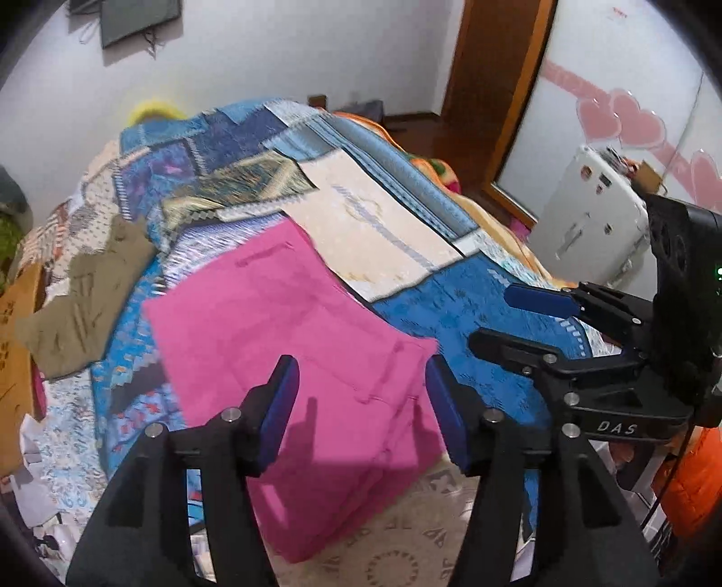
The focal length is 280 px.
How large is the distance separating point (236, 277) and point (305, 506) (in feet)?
0.653

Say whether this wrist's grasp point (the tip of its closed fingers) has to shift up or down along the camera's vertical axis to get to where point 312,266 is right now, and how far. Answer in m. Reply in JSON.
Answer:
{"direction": "up", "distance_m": 0.058}

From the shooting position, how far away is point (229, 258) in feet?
0.844

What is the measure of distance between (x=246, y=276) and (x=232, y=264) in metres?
0.026

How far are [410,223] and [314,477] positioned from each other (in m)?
0.336

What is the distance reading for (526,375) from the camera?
0.120 m

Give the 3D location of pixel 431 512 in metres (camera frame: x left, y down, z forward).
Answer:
(-0.042, 0.133, 0.123)

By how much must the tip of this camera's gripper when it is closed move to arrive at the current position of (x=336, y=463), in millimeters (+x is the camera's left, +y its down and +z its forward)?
(15, 69, 13)

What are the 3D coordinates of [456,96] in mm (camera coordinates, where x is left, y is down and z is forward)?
(-769, -1579, 1755)

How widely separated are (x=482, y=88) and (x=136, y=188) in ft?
7.243

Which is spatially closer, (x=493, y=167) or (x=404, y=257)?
(x=404, y=257)

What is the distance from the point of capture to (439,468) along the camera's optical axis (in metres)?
0.149

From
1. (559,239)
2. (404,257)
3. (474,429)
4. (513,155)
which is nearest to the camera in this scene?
(474,429)

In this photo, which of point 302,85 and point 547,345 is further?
point 302,85

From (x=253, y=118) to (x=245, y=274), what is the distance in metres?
0.503

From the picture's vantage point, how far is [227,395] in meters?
0.168

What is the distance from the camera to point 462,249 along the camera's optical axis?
1.194ft

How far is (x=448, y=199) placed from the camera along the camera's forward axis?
426 mm

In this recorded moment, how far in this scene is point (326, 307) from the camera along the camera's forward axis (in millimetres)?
232

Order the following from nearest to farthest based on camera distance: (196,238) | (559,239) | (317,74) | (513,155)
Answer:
1. (196,238)
2. (559,239)
3. (513,155)
4. (317,74)

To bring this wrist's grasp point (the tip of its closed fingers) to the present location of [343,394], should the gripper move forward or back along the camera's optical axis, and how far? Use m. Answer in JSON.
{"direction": "forward", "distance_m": 0.049}

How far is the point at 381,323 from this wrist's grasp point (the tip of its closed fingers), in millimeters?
98

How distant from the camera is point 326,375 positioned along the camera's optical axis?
0.615 feet

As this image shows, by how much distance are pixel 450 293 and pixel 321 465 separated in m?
0.225

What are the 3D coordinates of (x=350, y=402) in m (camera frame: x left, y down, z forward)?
(0.008, 0.075, 0.175)

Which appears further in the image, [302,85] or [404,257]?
[302,85]

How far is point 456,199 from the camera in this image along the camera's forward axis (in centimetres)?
43.4
